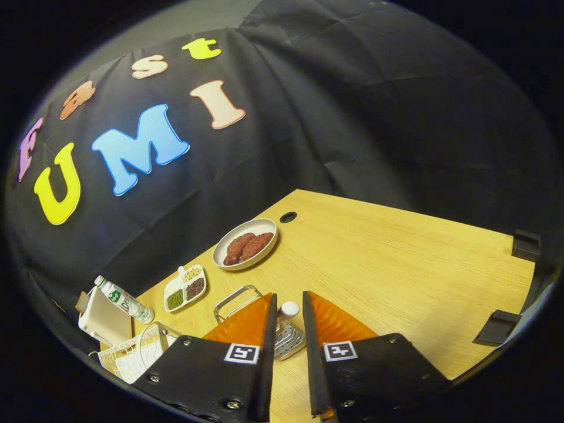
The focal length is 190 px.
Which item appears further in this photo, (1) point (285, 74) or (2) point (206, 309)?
(1) point (285, 74)

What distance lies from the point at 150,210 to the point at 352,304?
0.71 m

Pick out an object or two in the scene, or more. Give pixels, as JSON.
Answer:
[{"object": "spoon", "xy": [287, 310]}]

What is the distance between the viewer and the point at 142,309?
33.3 centimetres

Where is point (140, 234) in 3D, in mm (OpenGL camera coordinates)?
(-532, -90, -576)

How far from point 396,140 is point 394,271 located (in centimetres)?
62.0

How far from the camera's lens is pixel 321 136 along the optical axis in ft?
2.68

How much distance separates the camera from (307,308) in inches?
4.35

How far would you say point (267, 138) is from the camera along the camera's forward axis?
2.677 ft

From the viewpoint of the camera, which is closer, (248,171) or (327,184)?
(248,171)

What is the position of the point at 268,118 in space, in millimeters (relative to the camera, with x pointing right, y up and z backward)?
(-69, 504, -809)

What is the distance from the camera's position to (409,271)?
0.733 feet

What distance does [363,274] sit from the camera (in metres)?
0.26

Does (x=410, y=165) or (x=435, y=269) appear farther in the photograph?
(x=410, y=165)

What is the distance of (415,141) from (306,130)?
1.637 feet

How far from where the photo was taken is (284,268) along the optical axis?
362mm

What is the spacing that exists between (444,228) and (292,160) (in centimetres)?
75.1

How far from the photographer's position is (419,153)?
0.55 metres
